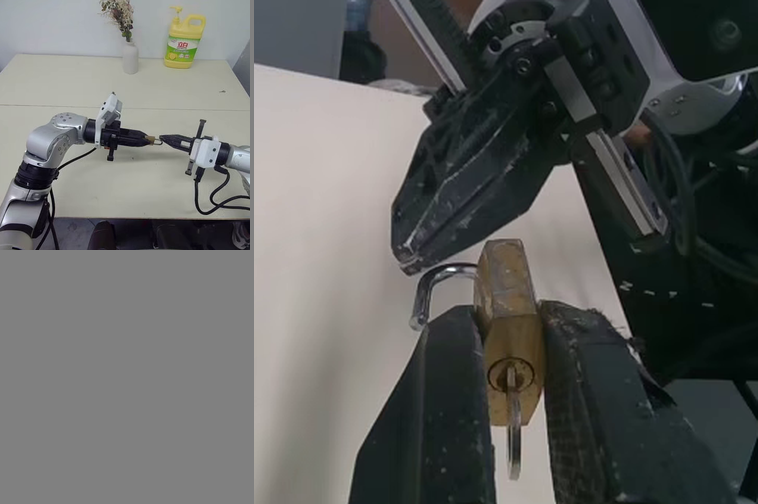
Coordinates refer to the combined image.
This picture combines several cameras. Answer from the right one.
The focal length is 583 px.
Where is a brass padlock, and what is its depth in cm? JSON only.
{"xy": [509, 317], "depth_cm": 9.5}
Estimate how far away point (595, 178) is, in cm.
16.7
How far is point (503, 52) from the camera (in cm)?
15.8
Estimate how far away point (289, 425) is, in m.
0.25
